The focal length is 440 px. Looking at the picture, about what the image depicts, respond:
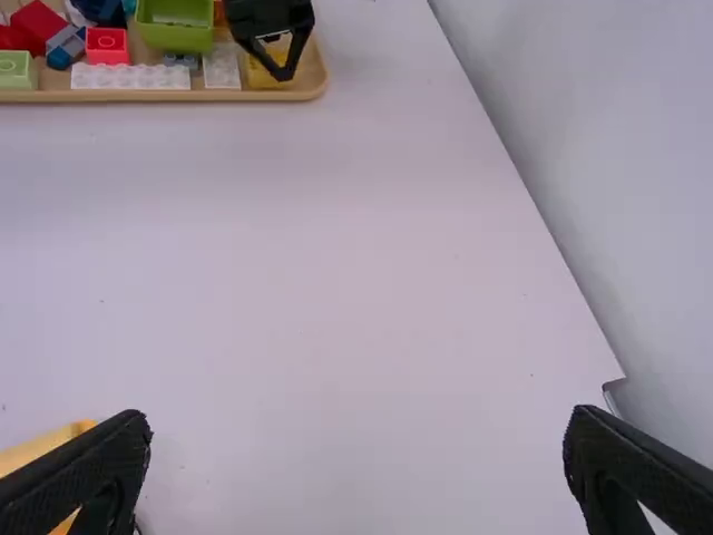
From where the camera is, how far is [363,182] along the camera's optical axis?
1.317 ft

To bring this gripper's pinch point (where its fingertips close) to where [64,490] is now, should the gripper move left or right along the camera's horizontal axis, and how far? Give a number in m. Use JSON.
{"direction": "left", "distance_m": 0.048}

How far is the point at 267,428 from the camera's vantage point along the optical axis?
281mm

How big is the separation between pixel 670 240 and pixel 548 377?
0.144m

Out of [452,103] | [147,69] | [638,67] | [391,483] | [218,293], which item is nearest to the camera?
[391,483]

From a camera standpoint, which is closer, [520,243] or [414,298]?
[414,298]

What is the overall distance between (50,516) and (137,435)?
0.081 feet

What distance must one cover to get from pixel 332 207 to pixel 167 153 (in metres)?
0.147

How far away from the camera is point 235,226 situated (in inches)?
13.73

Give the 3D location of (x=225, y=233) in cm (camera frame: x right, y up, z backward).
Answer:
(-10.4, 3.1, -34.4)

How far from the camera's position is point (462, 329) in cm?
35.0

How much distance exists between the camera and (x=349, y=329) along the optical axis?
1.076 ft

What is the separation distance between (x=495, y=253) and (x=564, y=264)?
72 mm

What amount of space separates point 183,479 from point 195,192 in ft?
0.705

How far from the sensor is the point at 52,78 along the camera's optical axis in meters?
0.373

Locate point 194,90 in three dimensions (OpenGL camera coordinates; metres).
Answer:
(-0.148, 0.164, -0.392)

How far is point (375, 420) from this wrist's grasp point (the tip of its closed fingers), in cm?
21.5

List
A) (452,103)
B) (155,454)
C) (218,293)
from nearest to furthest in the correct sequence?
(155,454), (218,293), (452,103)

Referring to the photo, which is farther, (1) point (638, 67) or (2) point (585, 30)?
(2) point (585, 30)

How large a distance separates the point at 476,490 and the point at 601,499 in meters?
0.235

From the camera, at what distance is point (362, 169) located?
1.341 feet

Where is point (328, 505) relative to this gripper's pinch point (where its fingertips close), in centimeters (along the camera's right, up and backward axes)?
(-1.9, -10.8, -17.2)

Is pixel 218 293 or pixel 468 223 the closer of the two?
pixel 218 293

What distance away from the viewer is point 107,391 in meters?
0.271

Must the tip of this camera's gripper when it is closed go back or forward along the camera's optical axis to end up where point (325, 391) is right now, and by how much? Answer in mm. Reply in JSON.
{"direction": "forward", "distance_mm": 206}

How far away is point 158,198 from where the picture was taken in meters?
0.345

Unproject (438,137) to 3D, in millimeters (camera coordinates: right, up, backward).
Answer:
(84, 141, -455)
